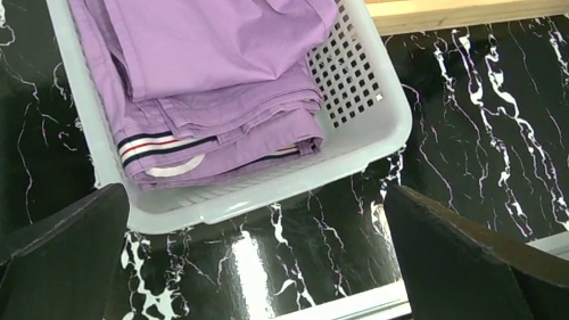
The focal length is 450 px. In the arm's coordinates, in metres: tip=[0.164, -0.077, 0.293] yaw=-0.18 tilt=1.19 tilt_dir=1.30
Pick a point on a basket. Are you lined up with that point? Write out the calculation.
Basket: pixel (363, 117)
Spot straight below the gripper: (192, 245)
Gap right in the image ≈ 0.148 m
Gap up in the image ≈ 0.117 m
Image right, in the arm's axes = (cos(yaw), sin(yaw)) = (cos(-0.18), sin(-0.18)) = (0.984, -0.179)
Image up, in the arm's axes = (-sin(yaw), cos(yaw)) = (0.179, 0.984)
Move = gap right × image right + gap up × image up = 0.148 × (0.984, -0.179) + 0.117 × (0.179, 0.984) = (0.167, 0.089) m
Goal = tip + move = (0.164, -0.077) + (0.167, 0.089) = (0.331, 0.012) m
Distance to move = √(0.167² + 0.089²) = 0.189 m
Lined up (within 0.02 m)? 0.189 ≥ 0.02, so no
